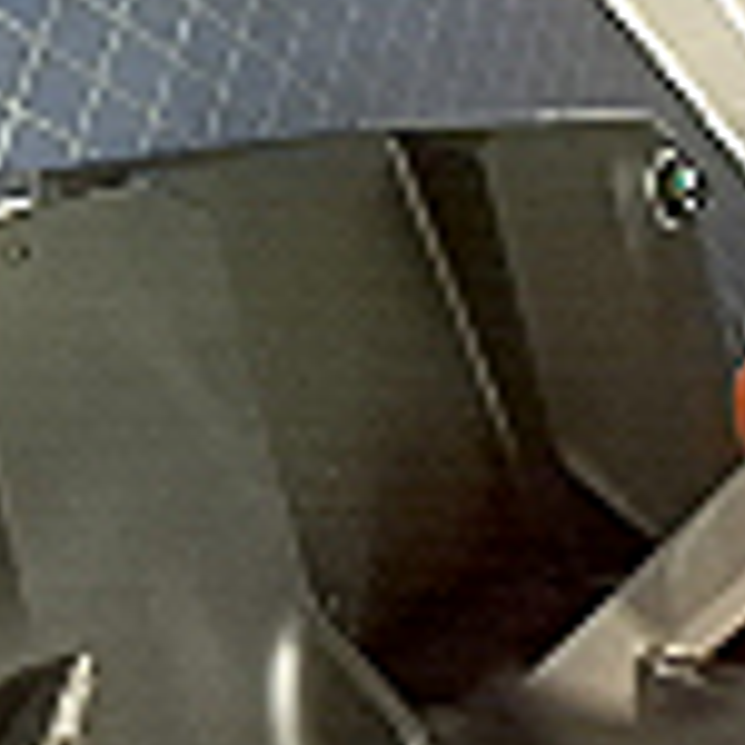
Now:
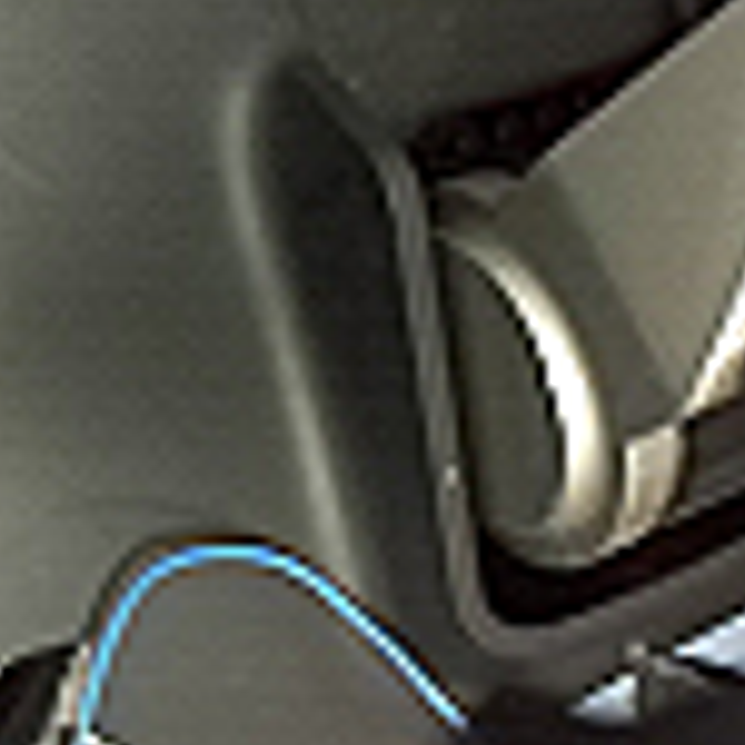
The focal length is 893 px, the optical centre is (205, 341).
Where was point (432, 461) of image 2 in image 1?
out of view
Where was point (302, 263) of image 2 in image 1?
out of view
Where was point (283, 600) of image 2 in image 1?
out of view
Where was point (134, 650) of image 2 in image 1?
out of view
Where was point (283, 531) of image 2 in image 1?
out of view
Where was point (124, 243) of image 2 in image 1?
out of view
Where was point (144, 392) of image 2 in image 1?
out of view
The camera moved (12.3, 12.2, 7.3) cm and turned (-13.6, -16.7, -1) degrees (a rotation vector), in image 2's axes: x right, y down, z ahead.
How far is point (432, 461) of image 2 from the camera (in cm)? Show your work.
Match in image 1: out of view, so can't triangulate
Depth by eye ≈ 28.2 cm
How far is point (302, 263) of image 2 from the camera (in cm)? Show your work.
Match in image 1: out of view, so can't triangulate
Depth by eye ≈ 28.5 cm
